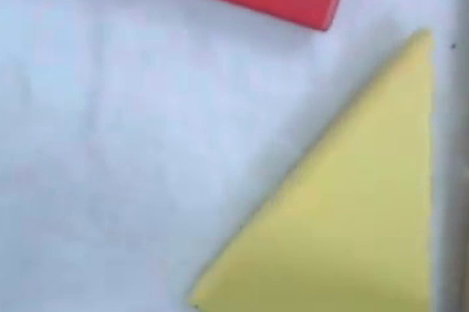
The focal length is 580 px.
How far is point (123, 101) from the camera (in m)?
0.12
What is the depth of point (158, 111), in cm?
11.8
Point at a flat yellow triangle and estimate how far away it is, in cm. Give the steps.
Location: (347, 275)
Edges: (226, 245), (431, 247)
Apparent size = sqrt((431 - 226)^2 + (247 - 245)^2) = 205 px
Physical size: about 4.4 cm
Distance from the camera = focal length * physical size / apparent size = 580 * 4.4 / 205 = 12.4 cm
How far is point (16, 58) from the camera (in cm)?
11.5
